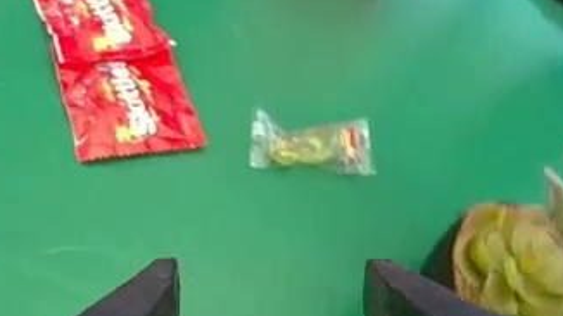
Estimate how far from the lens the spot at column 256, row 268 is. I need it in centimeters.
29.2 centimeters.

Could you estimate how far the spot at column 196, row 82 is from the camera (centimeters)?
Roughly 35.5 centimeters from the viewpoint.

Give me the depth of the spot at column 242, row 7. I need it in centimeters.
Depth: 41.6 centimeters.

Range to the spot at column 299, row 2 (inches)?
17.5 inches from the camera.

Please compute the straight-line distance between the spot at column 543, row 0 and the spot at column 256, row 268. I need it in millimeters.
roughly 445 millimeters

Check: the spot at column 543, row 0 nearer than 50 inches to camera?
Yes

